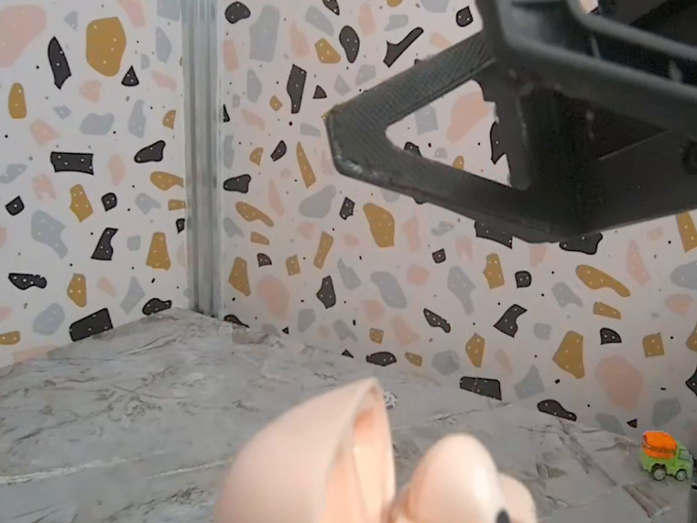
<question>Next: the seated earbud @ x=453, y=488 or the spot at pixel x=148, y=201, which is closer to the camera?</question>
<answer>seated earbud @ x=453, y=488</answer>
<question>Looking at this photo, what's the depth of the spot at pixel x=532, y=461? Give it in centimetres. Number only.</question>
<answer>57</answer>
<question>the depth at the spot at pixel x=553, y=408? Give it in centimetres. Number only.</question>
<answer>73</answer>
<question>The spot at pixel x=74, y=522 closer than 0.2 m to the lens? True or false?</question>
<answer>false</answer>
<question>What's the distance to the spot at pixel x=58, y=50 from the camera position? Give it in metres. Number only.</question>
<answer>0.76</answer>
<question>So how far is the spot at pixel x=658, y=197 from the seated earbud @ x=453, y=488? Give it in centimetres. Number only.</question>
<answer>11</answer>
